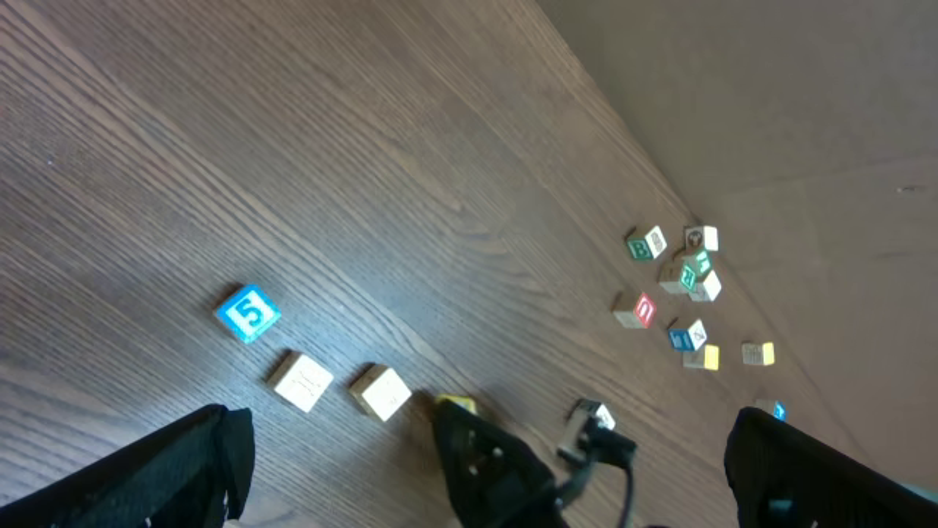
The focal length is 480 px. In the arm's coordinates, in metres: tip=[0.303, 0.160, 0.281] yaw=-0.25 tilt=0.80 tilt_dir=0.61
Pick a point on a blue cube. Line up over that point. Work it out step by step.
Blue cube: pixel (245, 313)
Spot straight below the gripper: (241, 352)
Offset right in the picture ≈ -0.003 m
Offset up in the picture ≈ 0.027 m
Picture right, in the arm's axes = (cos(yaw), sin(yaw)) = (cos(-0.25), sin(-0.25)) = (0.969, -0.247)
Picture up, in the arm's axes = (-sin(yaw), cos(yaw)) = (0.247, 0.969)
Move = offset right × picture right + offset up × picture up = -0.003 × (0.969, -0.247) + 0.027 × (0.247, 0.969) = (0.004, 0.027) m
Target = tip + move = (0.303, 0.160) + (0.004, 0.027) = (0.307, 0.187) m
Distance to move = √(0.004² + 0.027²) = 0.027 m
Lined up before the move (within 0.02 m)? 0.027 ≥ 0.02, so no
